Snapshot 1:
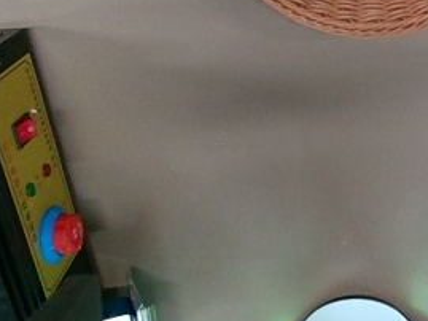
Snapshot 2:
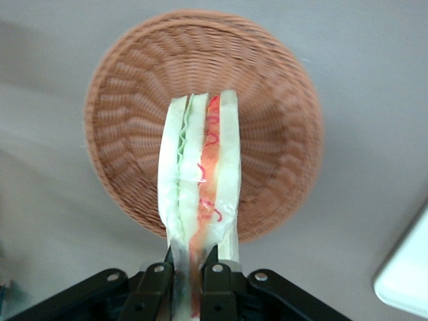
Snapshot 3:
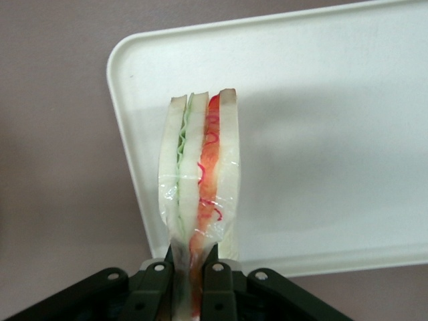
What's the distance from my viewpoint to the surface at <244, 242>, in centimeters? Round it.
About 29 cm

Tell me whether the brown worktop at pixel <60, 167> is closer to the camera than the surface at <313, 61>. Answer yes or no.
No

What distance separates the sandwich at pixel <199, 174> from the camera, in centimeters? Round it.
About 15 cm

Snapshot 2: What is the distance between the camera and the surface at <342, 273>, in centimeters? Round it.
About 41 cm

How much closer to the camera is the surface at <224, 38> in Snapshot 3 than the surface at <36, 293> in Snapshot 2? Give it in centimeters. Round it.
33 cm

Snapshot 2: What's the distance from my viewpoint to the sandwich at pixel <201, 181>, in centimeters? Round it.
About 14 cm

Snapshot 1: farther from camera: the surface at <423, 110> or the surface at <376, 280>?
The surface at <376, 280>

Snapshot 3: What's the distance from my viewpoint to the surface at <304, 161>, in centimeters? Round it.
About 26 cm

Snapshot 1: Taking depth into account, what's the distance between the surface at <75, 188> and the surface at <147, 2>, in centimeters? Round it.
About 24 cm

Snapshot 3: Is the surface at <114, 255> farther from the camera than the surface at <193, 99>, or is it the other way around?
The surface at <114, 255>

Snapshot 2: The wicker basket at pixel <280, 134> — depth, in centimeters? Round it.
About 33 cm

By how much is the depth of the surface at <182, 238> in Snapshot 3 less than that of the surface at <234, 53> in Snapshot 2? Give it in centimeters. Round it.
16 cm

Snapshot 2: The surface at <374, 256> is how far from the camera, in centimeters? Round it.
About 39 cm

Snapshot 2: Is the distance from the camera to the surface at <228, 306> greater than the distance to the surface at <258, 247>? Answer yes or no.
No

